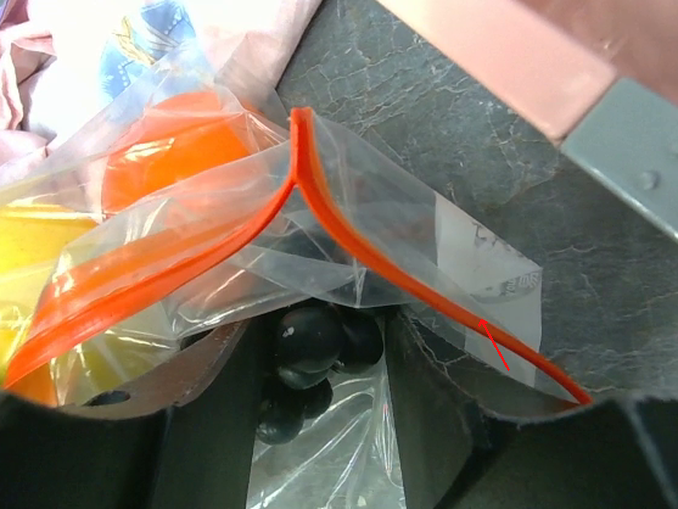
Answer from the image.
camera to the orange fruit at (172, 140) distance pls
16.9 cm

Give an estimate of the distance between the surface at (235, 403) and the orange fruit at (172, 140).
10.9 cm

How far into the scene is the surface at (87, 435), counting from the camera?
4.4 cm

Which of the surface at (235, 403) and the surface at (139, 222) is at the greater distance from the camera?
the surface at (139, 222)

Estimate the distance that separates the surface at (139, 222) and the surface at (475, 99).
11.1 cm

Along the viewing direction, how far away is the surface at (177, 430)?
6.1 cm

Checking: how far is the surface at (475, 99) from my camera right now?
15.4 cm

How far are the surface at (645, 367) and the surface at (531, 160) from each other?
6.5 cm

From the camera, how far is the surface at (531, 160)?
14.3 cm

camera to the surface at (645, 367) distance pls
12.6 cm

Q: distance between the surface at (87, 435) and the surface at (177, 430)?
1.8 cm

